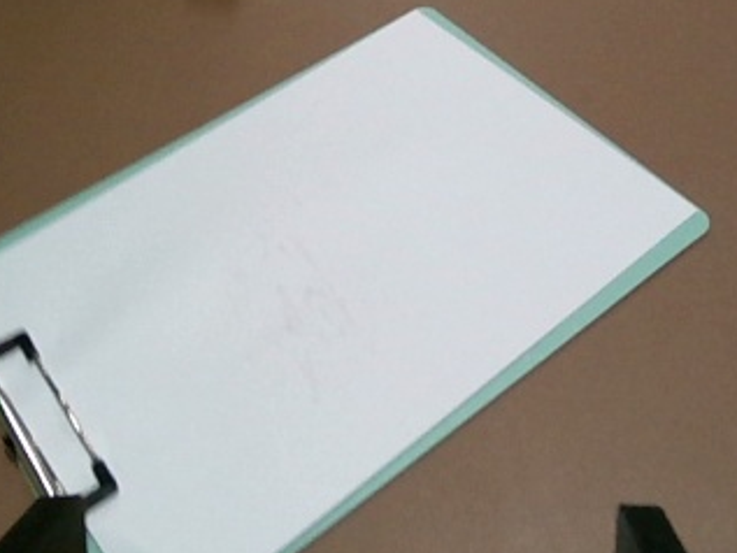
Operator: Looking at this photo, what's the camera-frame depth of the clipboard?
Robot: 40.7 cm
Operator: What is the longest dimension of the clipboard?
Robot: 30.8 cm
